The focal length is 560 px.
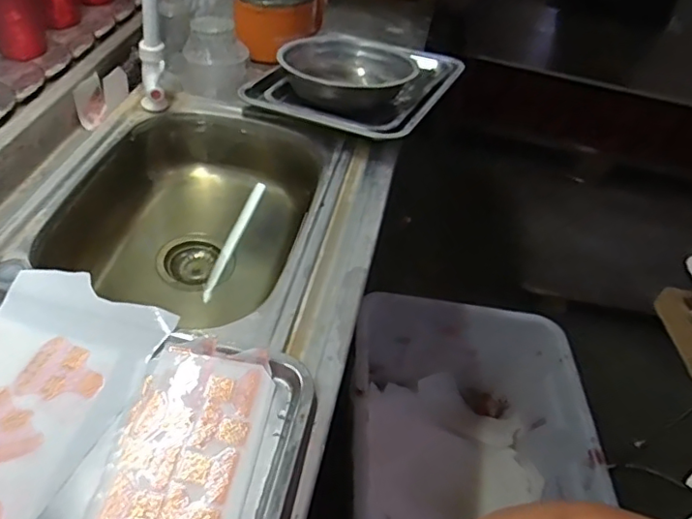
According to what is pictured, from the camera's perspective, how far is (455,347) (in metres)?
1.272

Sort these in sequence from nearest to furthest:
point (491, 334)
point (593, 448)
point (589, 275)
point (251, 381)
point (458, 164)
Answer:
point (251, 381)
point (593, 448)
point (491, 334)
point (589, 275)
point (458, 164)

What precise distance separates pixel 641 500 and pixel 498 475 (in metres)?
0.330

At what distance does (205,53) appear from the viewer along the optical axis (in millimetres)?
865

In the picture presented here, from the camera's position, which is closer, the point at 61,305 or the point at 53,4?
the point at 61,305

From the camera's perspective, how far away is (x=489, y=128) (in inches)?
84.37

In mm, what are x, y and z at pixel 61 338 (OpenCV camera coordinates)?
(-269, 74, 487)

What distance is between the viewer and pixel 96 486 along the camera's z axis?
0.399m

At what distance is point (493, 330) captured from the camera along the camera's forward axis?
1244 millimetres

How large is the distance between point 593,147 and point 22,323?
6.373 feet

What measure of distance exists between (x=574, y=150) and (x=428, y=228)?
21.73 inches

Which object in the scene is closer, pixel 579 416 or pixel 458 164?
pixel 579 416

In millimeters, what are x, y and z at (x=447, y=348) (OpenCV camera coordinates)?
(214, 202, 1275)

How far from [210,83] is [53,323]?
50.8 cm

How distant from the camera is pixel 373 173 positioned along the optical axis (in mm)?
781

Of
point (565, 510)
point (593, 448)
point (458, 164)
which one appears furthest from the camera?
point (458, 164)

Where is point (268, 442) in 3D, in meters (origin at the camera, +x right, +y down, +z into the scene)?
(-0.065, 0.154, 0.450)

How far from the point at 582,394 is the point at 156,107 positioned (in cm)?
92.8

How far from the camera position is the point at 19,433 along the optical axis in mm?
418

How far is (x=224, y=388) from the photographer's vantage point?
0.478 meters

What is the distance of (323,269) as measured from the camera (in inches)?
24.45

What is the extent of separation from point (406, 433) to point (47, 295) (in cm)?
96.5

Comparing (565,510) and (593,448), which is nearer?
(565,510)
